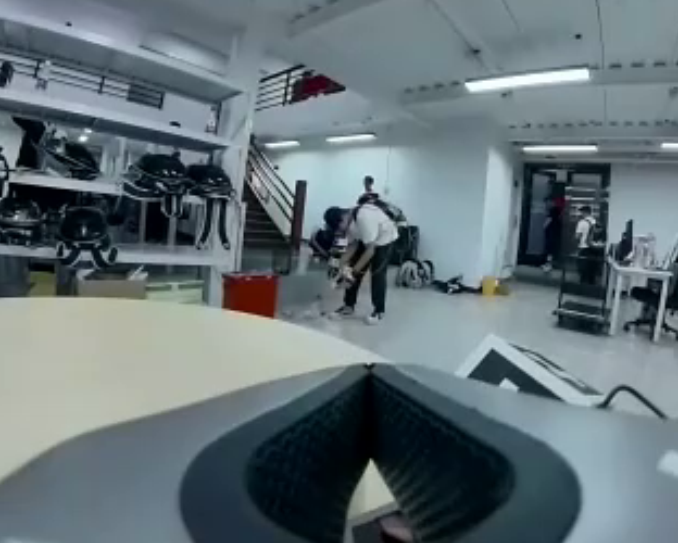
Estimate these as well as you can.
From the lens, point (629, 363) is about 224 centimetres away.
The distance separating point (411, 31) and point (587, 272) is roughly 359 centimetres.
Of point (672, 111) and point (177, 289), the more remote from the camera is point (672, 111).
The camera depth at point (244, 9) is 233 centimetres.
Point (287, 177) sits deeper in the scene than point (411, 31), by 359 centimetres.
The estimated depth of point (587, 272) from the camera is 353 centimetres.
The straight-line distance between point (287, 177) and point (177, 289) is 441 centimetres.
